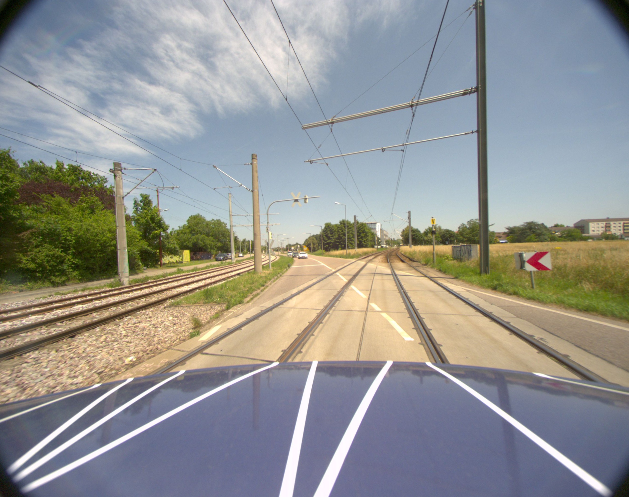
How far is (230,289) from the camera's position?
9.00 m

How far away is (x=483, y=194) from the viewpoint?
8.53 m

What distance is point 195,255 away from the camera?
2662 inches

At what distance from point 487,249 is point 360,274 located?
24.8ft

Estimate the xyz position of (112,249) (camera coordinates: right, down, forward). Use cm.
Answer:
(-1729, -16, 1877)

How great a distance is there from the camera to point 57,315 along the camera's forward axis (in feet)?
24.3

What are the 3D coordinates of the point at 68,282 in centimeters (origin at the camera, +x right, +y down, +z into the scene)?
(-1776, 223, 1585)

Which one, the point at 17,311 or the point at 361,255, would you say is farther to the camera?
the point at 361,255

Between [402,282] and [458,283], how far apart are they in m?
2.39

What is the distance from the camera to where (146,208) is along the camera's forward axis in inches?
1088

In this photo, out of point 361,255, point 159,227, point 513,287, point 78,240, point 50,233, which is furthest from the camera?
point 361,255

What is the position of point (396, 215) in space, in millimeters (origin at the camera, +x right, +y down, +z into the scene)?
(13771, -5964, 37635)

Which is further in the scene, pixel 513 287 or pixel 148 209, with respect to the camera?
pixel 148 209

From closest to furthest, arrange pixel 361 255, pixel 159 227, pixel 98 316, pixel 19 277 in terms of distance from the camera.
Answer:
pixel 98 316
pixel 19 277
pixel 159 227
pixel 361 255

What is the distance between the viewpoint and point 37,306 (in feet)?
28.8

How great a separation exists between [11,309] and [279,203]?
13.8 metres

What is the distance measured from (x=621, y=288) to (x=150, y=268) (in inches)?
1354

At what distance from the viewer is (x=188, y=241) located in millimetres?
60192

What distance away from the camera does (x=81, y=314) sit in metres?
7.21

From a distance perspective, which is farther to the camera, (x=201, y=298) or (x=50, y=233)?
(x=50, y=233)

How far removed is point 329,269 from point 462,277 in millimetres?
10479

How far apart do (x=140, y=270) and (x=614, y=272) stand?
32290 millimetres

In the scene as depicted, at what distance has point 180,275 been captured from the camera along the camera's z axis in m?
18.7
